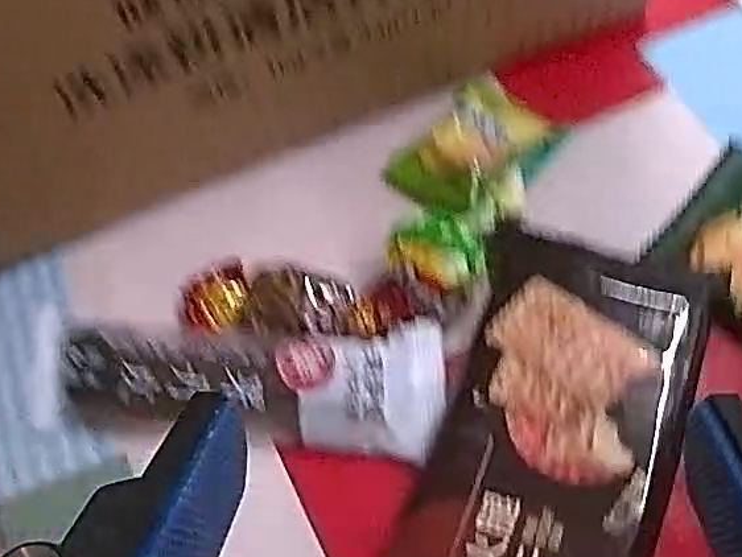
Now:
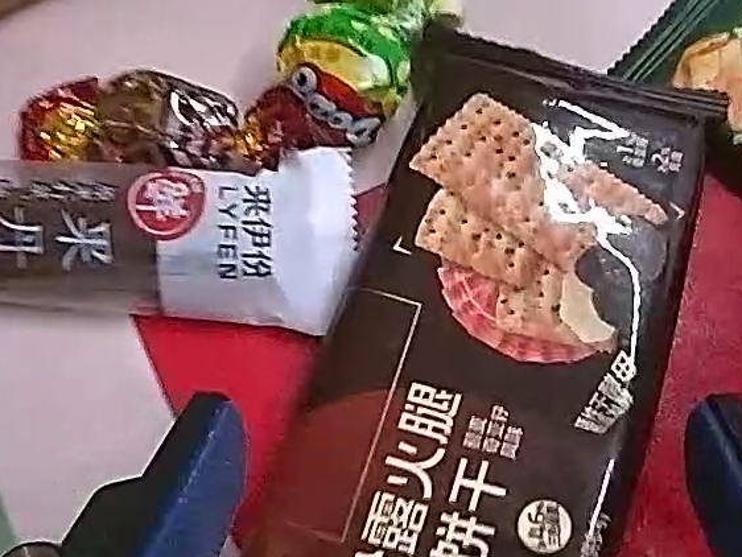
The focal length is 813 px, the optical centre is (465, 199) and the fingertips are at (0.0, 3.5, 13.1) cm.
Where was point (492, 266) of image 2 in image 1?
[544, 411]
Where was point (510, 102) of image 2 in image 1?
[560, 281]
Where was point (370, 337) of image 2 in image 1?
[455, 462]
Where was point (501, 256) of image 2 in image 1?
[551, 403]
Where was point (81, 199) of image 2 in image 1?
[238, 358]
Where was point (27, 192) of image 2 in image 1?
[194, 351]
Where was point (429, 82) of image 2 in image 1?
[499, 269]
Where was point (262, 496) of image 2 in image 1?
out of view
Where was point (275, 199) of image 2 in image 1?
[386, 360]
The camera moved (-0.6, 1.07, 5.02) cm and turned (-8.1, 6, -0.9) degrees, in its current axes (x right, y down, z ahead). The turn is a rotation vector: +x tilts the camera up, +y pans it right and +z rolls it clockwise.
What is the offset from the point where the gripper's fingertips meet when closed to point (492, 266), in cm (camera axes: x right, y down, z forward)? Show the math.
Same point in image 1: (544, 411)
Lens distortion: too large to triangulate
Depth ≈ 13.0 cm
Right of the camera = (x - centre x) * depth / focal length = (492 - 465) * 13.0 / 813 = 0.4 cm
Down from the camera = (y - centre y) * depth / focal length = (266 - 199) * 13.0 / 813 = 1.1 cm
Offset = (right, down, depth) - fingertips = (0.4, 1.1, 13.0) - (0.0, 3.5, 13.1) = (0.4, -2.4, -0.1) cm
If I closed now, would that point be between the fingertips? no
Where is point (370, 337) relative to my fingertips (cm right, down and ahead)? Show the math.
Same point in image 1: (455, 462)
Lens distortion: small
With the camera's turn undone = (455, 462) rotated by (8.1, -6, 0.9) degrees = (368, 340)
Disparity in y = 340 - 337 = 3 px, too small to triangulate
Depth ≈ 12.6 cm
Right of the camera = (x - centre x) * depth / focal length = (370 - 465) * 12.6 / 813 = -1.5 cm
Down from the camera = (y - centre y) * depth / focal length = (337 - 199) * 12.6 / 813 = 2.1 cm
Offset = (right, down, depth) - fingertips = (-1.5, 2.1, 12.6) - (0.0, 3.5, 13.1) = (-1.5, -1.4, -0.5) cm
If I closed now, would that point be between the fingertips? maybe
